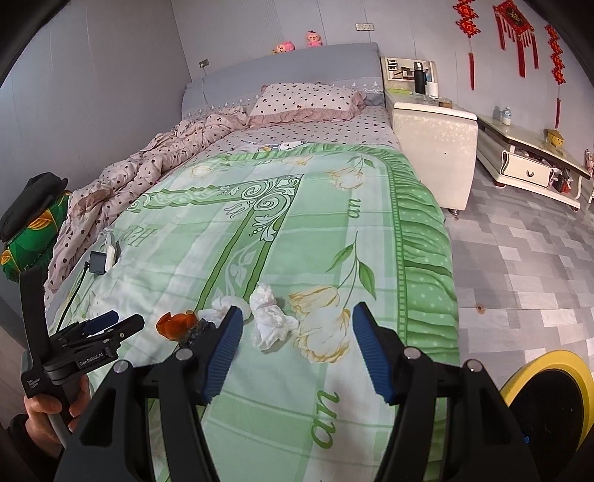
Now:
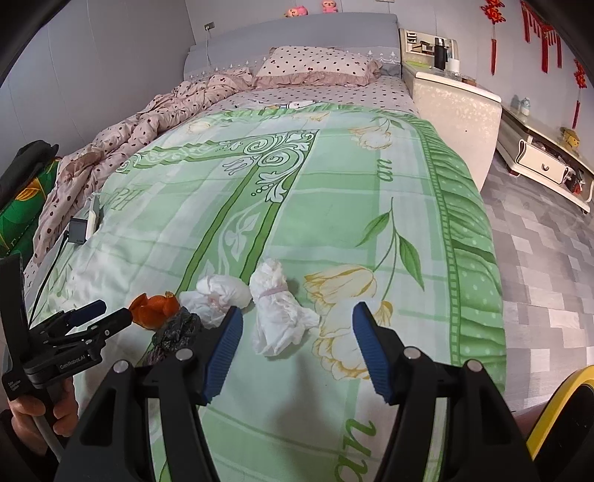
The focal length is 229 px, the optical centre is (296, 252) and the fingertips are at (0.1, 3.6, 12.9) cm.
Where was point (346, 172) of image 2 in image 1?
[322, 213]
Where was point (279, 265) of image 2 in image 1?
[269, 287]
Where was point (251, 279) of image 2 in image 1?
[250, 298]
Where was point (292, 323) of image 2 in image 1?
[279, 325]
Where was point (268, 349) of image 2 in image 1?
[262, 343]
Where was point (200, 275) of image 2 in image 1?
[212, 298]
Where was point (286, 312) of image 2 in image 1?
[274, 318]
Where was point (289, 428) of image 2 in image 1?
[277, 400]
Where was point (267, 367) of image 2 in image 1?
[262, 357]
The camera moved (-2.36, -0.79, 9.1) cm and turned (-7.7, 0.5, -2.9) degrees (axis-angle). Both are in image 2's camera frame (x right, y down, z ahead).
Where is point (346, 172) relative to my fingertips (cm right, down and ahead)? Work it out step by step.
In image 1: (322, 213)
Lens distortion: too large to triangulate
Estimated depth ≈ 32.8 cm
Right of the camera ≈ 7.5 cm
Down from the camera ≈ -12.3 cm
From the fingertips = (right, down, depth) − fingertips = (7.5, -12.3, 32.8) − (0.1, 3.6, 12.9) = (7.4, -15.9, 19.9) cm
Between the fingers? no
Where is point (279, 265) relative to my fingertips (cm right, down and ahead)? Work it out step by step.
In image 1: (269, 287)
Lens distortion: small
Corrected for the turn = (269, 287) rotated by (7.7, -0.5, 2.9) degrees = (266, 255)
Parallax in x = 266 − 279 = -13 px
Pixels from centre = 266 − 296 = -30 px
Depth = (focal length × move right − pixels from centre × move ahead) / parallax = (229 × (-2.36) − (-30) × 9.1) / (-13) = (-540.44 − (-273)) / (-13) = -267.44 / (-13) = 20.6 cm
Right of the camera = (x − centre x) × depth / focal length = (279 − 296) × 20.6 / 229 = -1.5 cm
Down from the camera = (y − centre y) × depth / focal length = (265 − 252) × 20.6 / 229 = 1.2 cm
From the fingertips = (right, down, depth) − fingertips = (-1.5, 1.2, 20.6) − (0.1, 3.6, 12.9) = (-1.6, -2.4, 7.7) cm
Between the fingers? no
